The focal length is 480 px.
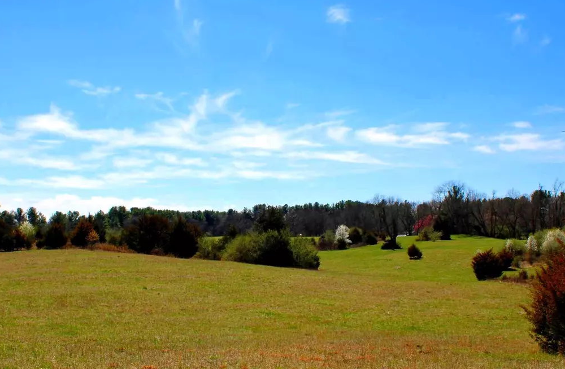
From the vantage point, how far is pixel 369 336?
52.8 ft

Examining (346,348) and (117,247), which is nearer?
(346,348)

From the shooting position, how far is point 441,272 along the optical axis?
4783cm

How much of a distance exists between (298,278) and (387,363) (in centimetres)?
2326

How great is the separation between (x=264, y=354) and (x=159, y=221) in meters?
42.3

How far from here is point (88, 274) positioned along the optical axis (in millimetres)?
28973

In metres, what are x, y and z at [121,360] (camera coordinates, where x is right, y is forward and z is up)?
(-3.46, 10.18, -3.79)

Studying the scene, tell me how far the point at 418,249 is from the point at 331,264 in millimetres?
10876

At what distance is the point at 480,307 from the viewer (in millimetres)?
24445

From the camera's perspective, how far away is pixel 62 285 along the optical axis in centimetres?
2463

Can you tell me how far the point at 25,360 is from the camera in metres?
9.84

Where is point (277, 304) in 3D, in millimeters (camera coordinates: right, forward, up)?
(-241, 22882, -5754)

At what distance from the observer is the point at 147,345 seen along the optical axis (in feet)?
43.3

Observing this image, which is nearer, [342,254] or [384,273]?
[384,273]

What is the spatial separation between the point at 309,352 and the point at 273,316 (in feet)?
27.3

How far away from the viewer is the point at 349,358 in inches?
429

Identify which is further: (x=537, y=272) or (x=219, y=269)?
(x=219, y=269)

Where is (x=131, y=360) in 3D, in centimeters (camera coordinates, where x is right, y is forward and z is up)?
(-325, 1019, -379)

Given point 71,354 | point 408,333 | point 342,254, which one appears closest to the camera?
point 71,354

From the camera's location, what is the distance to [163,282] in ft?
90.9

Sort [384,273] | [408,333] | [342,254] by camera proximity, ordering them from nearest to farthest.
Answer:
[408,333]
[384,273]
[342,254]

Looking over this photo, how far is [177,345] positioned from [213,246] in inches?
1522

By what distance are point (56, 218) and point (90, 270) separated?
42094 mm
